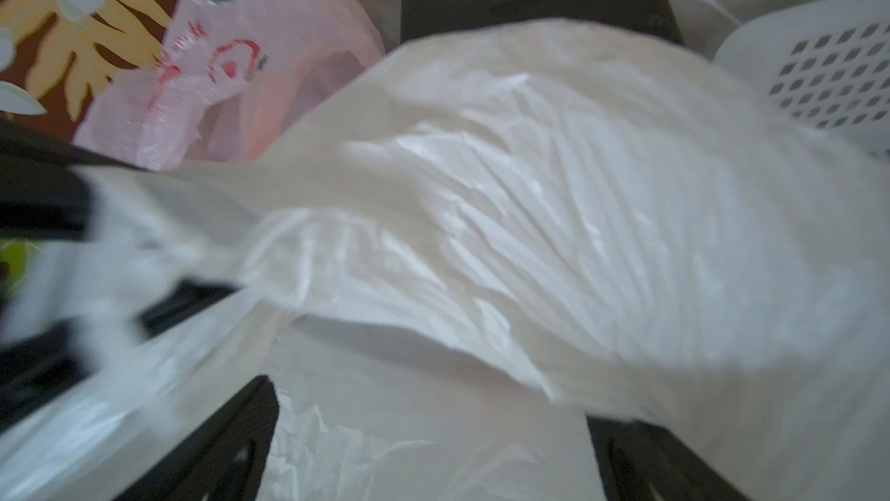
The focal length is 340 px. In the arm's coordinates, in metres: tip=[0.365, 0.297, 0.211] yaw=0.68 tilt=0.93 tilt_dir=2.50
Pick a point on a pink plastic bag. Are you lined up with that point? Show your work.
Pink plastic bag: pixel (271, 34)
Going straight down, the gripper lands at: (495, 383)
Gap right in the picture ≈ -0.161 m
Gap up in the picture ≈ 0.246 m
Picture right, in the arm's axes = (cos(yaw), sin(yaw)) = (cos(0.68), sin(0.68)) = (0.778, 0.629)
Picture up, in the arm's axes = (-sin(yaw), cos(yaw)) = (-0.629, 0.778)
Move = gap right × picture right + gap up × picture up = -0.161 × (0.778, 0.629) + 0.246 × (-0.629, 0.778) = (-0.280, 0.090) m
New position = tip + move = (0.365, 0.297) + (-0.280, 0.090) = (0.085, 0.387) m
Length of the move = √((-0.280)² + 0.090²) = 0.294 m
Lined up (within 0.02 m)? 0.294 ≥ 0.02, so no
